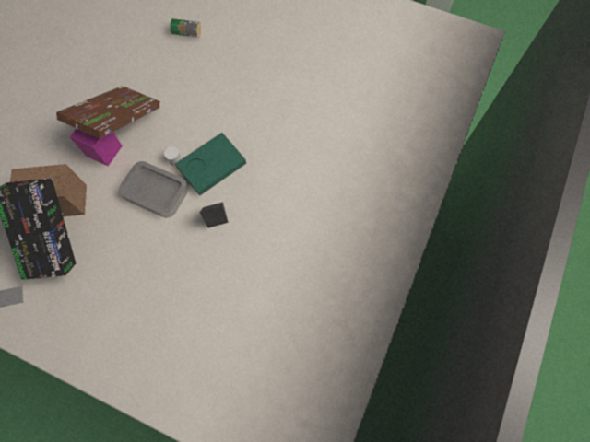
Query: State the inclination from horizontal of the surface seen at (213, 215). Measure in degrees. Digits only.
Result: 90
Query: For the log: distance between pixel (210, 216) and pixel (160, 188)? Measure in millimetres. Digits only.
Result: 139
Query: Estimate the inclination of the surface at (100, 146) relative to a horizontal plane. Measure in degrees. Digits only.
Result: 90
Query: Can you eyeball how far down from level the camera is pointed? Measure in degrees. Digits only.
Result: 69
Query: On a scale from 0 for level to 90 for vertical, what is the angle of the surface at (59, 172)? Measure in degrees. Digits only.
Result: 0
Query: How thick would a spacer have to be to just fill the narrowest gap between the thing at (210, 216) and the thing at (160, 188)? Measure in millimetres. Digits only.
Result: 41
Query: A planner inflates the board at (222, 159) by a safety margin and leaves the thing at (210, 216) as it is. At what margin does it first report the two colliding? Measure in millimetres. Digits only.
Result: 24
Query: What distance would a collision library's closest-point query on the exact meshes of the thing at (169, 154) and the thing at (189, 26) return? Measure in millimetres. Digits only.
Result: 291
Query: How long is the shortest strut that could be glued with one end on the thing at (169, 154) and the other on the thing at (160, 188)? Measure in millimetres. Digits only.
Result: 23
